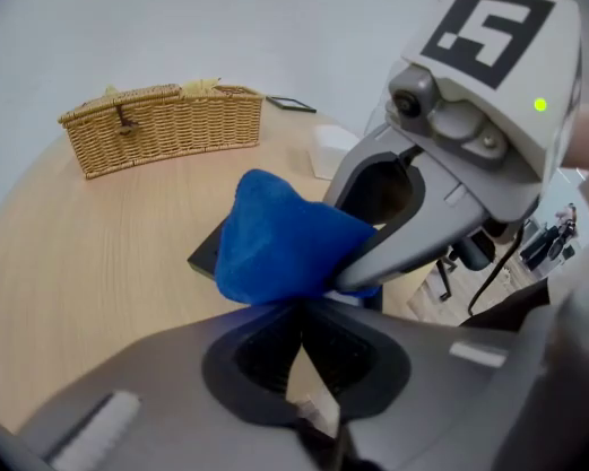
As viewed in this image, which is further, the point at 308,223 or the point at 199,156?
the point at 199,156

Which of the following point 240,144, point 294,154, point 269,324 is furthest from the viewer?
point 294,154

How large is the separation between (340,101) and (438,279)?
70.32 inches

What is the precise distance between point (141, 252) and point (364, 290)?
187 mm

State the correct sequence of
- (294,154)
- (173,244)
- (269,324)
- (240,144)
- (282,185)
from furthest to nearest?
1. (294,154)
2. (240,144)
3. (173,244)
4. (282,185)
5. (269,324)

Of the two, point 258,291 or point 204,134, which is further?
point 204,134

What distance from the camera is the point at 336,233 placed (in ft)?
0.323

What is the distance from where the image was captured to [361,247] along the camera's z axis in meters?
0.099

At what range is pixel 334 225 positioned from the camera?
0.097 metres

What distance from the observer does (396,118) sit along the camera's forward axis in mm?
85

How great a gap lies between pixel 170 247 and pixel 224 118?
208mm

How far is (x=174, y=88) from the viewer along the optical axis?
157 mm

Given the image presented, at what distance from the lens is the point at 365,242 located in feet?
0.320

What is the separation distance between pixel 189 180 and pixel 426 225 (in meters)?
0.244

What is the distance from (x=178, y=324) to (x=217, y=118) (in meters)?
0.267

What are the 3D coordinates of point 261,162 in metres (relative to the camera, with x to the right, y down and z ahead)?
(-0.052, -0.116, 0.252)

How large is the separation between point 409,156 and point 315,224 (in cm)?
7.2

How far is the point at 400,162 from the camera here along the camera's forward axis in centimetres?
9.0

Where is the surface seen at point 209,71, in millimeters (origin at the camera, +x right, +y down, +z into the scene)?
(-395, -742, 527)

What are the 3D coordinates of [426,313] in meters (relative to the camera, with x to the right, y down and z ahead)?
(1.061, 0.655, 1.130)

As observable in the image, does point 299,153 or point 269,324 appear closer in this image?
point 269,324

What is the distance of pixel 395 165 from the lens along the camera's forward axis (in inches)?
3.80

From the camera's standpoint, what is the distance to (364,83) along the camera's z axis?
0.895 metres
